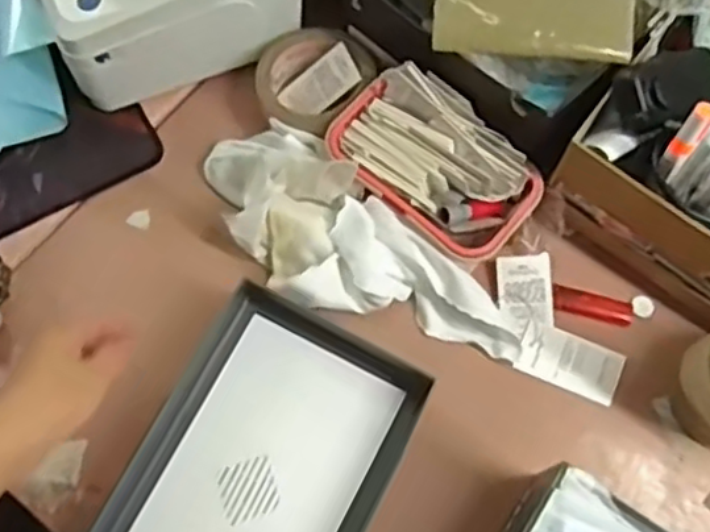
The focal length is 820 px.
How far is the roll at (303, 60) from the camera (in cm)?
70.8
